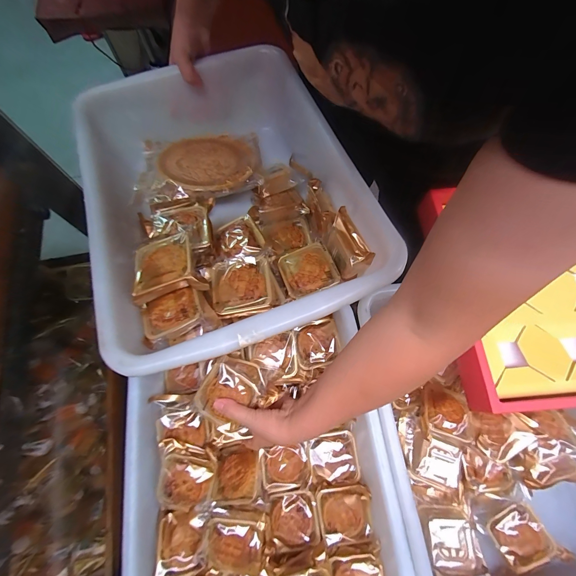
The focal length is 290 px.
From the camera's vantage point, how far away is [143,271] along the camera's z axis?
0.383 m

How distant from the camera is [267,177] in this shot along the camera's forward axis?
52.8 centimetres

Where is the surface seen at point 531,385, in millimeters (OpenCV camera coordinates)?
(347, 139, 416)

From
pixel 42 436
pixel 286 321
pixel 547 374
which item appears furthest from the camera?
pixel 42 436

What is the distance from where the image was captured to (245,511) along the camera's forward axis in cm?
42.9

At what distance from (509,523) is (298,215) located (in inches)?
23.91

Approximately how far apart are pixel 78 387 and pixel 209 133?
0.576 m

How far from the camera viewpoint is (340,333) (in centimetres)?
50.1

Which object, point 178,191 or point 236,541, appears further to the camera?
point 178,191

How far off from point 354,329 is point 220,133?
0.501 meters

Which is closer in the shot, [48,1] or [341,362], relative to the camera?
[341,362]

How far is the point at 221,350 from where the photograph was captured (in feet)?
1.042

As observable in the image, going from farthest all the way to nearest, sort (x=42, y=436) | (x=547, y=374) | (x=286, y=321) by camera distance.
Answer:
(x=42, y=436)
(x=547, y=374)
(x=286, y=321)

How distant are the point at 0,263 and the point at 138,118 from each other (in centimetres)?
34.5

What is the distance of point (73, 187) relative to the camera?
608 mm

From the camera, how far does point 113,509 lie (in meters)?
0.496

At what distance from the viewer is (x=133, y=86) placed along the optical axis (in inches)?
19.75

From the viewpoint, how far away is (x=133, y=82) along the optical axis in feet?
1.641

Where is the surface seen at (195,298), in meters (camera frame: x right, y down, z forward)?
(-0.122, 0.014, 0.387)

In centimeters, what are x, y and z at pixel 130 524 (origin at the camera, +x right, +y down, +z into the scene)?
(-21.5, 32.1, 39.7)

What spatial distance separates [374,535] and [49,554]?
0.514 metres

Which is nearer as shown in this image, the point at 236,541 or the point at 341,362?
the point at 341,362

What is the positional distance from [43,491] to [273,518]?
379 mm
